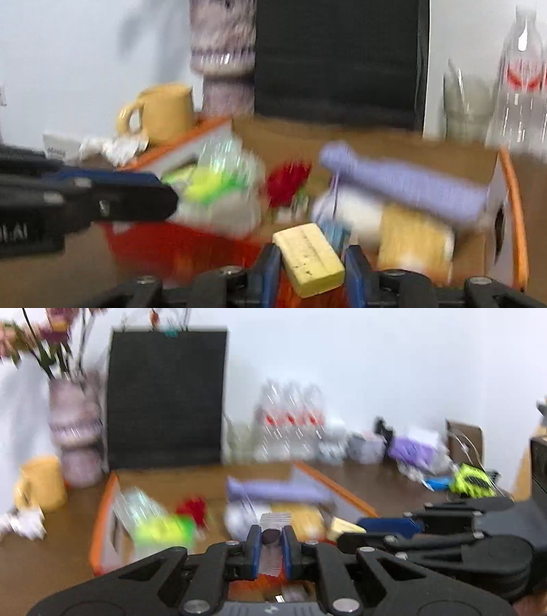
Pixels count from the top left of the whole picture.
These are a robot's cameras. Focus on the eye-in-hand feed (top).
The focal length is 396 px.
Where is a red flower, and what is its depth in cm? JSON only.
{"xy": [288, 181], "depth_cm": 38.2}
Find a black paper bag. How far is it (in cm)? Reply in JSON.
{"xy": [338, 23], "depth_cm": 52.9}
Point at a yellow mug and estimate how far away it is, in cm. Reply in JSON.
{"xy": [161, 110], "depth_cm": 58.7}
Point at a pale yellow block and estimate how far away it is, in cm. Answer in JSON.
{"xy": [310, 258], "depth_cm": 14.6}
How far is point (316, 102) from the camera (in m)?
0.581
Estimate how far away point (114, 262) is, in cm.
32.0
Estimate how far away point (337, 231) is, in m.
0.310
